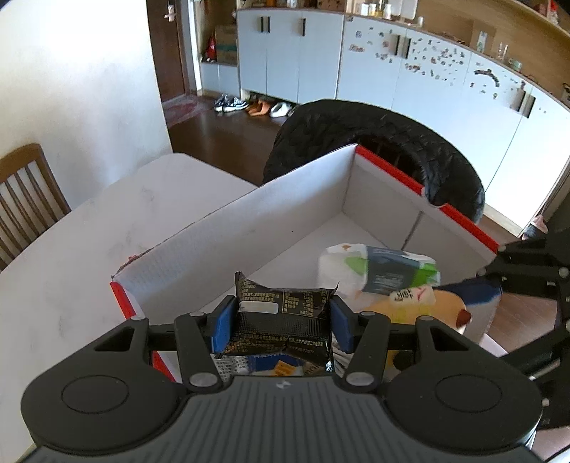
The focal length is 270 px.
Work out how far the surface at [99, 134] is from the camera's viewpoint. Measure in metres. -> Around 0.820 m.
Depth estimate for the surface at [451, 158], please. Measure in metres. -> It's roughly 0.447 m from the lens.
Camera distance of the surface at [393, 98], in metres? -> That's 1.436 m.
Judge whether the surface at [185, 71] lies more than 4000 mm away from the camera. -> no
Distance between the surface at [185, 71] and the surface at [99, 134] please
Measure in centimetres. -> My estimate is 210.1 cm.
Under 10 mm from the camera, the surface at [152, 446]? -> no
